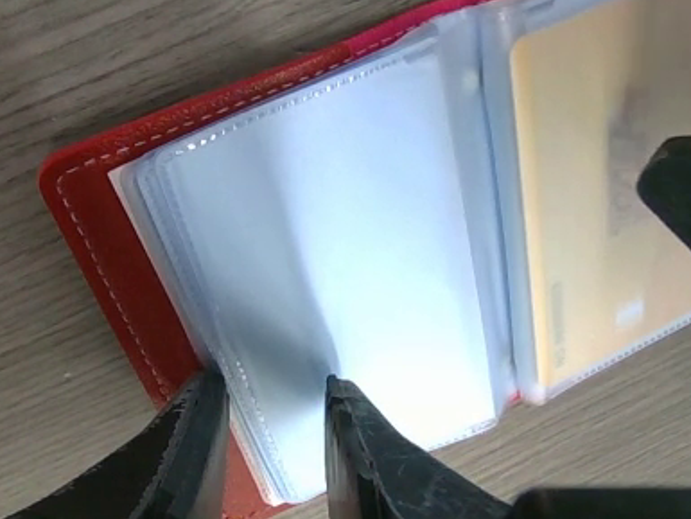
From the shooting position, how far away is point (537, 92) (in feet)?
0.462

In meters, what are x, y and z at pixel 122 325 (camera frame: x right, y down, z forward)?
(-0.043, 0.013, 0.132)

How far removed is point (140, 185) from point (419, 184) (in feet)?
0.176

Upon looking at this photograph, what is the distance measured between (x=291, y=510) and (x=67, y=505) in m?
0.111

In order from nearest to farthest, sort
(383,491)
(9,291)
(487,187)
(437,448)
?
(383,491), (9,291), (487,187), (437,448)

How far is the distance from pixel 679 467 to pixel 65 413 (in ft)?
0.648

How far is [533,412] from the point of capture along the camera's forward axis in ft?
0.646

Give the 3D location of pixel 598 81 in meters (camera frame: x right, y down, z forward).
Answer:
(0.050, -0.035, 0.145)

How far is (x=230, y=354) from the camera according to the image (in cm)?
13.9

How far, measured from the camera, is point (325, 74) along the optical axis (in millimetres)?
128

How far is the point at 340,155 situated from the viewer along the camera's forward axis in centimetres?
13.1

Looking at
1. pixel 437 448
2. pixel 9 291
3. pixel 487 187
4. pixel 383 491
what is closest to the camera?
pixel 383 491

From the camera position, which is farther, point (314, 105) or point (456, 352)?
point (456, 352)

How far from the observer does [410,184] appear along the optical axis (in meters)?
0.139

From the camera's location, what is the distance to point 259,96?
0.126 meters

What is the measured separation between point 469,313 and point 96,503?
0.101m

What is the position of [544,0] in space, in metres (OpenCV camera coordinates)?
(0.036, -0.047, 0.134)

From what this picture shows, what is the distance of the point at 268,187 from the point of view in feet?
0.419

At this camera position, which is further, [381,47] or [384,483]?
[381,47]

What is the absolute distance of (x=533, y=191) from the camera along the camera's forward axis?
0.150 meters

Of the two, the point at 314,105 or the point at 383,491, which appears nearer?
the point at 383,491

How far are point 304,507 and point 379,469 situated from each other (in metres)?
0.097

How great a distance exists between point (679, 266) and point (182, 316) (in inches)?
4.77
